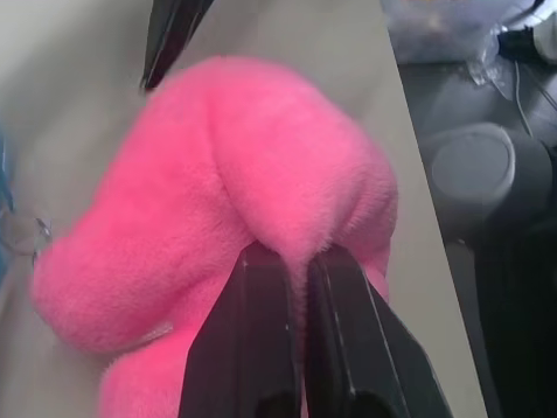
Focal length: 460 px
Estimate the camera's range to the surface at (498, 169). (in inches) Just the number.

13.2

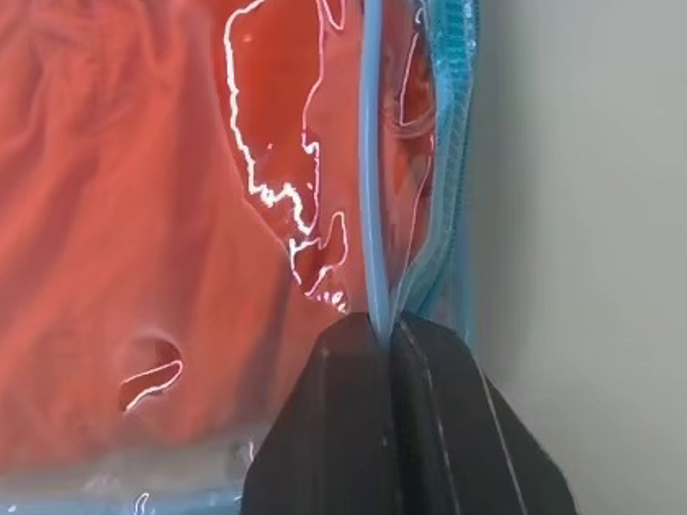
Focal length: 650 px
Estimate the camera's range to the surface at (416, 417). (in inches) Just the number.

2.7

